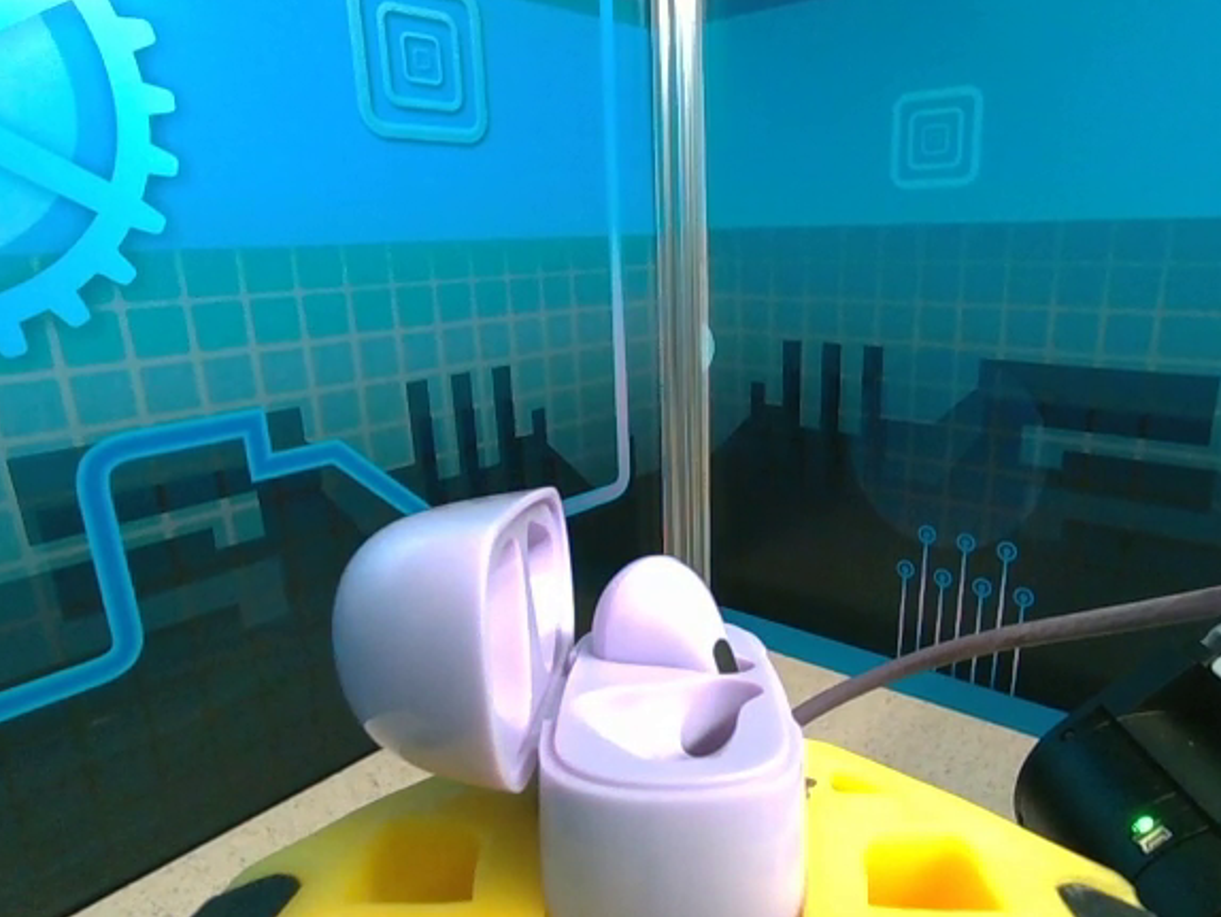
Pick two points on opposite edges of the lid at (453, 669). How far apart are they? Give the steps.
Physical span ≈ 2.1 cm
Edges: (453, 505), (453, 777)
Span in the image = 777 - 505 = 272 px
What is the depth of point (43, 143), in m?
0.46
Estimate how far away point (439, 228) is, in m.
0.66
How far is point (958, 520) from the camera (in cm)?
74.5
